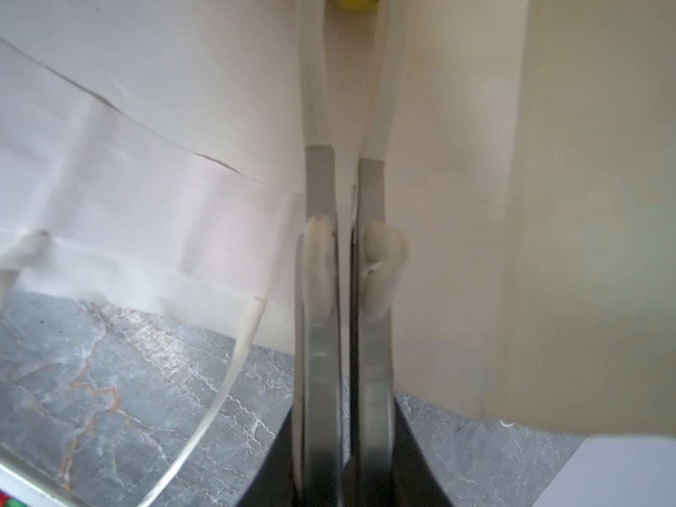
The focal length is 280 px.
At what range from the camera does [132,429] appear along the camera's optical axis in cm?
16.2

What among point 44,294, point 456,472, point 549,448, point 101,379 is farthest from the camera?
point 549,448

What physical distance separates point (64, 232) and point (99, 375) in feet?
0.229

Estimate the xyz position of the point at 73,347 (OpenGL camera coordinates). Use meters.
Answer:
(-0.126, -0.042, -0.139)

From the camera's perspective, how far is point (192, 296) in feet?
0.511

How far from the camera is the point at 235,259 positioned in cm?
16.0

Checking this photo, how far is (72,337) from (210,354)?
6.3 centimetres

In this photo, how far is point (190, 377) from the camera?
16.8cm

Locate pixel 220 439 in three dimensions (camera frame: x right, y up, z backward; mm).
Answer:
(-76, -113, -189)

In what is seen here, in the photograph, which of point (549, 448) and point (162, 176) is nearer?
point (162, 176)

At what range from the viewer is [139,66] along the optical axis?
0.118m

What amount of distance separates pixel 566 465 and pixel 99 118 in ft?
2.626

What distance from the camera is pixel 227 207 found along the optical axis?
0.149 meters

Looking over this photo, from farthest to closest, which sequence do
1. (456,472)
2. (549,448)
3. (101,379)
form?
(549,448) > (456,472) > (101,379)

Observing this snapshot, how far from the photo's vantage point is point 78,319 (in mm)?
137

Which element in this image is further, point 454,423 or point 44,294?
point 454,423

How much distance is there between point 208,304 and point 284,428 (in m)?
0.111

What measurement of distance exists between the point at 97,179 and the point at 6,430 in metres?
0.119

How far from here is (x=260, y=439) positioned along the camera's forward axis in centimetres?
20.3

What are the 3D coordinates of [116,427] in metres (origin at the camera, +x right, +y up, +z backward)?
(-0.120, -0.088, -0.158)

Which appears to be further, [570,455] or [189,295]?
[570,455]

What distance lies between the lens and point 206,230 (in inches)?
5.85

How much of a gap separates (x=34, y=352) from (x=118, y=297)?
39 mm
